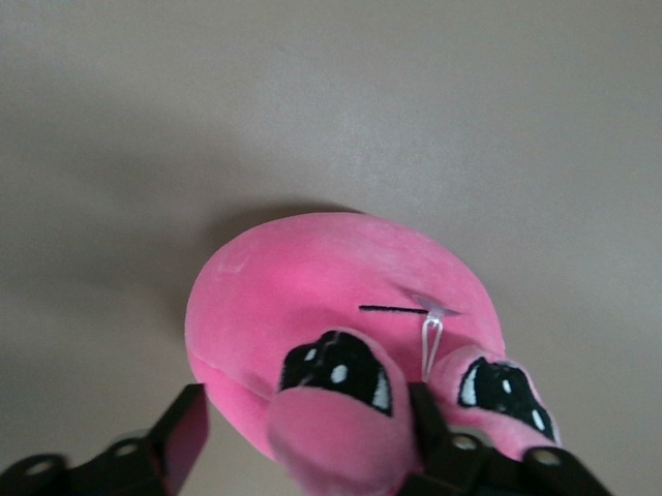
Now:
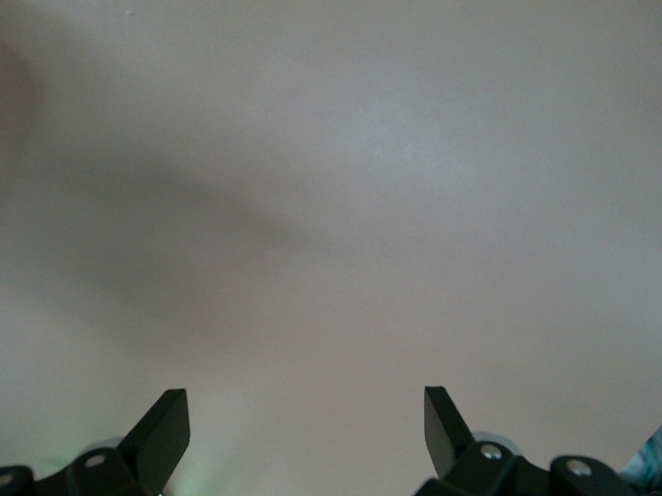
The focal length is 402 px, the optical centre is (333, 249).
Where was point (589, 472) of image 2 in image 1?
on the gripper
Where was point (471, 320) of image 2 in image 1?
[589, 439]
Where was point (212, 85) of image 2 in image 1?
[162, 116]
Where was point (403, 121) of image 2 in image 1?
[498, 158]
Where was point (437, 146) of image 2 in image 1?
[547, 194]
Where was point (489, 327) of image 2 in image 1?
[614, 444]
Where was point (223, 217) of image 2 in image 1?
hidden
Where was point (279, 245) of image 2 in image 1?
hidden
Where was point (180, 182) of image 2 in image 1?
[117, 294]
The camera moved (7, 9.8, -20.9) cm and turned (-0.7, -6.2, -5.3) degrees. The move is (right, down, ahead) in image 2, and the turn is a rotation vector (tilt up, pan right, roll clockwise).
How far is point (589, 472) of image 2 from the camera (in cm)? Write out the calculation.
Same point in image 1: it moves with the camera, so can't triangulate
Depth by eye ~ 9.2 cm
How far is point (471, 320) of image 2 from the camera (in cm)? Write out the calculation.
Same point in image 1: (589, 439)
Lens distortion: small
Corrected for the turn = (589, 439) rotated by (0.7, 6.2, 5.3) degrees = (632, 474)
Disparity in x = 632 - 471 = 161 px
Pixels from centre = 632 - 333 = 299 px
Depth = (focal length * move right - pixels from centre * move ahead) / disparity = (402 * 7 - 299 * (-20.9)) / 161 = (2814 - (-6249.1)) / 161 = 9063.1 / 161 = 56.3 cm
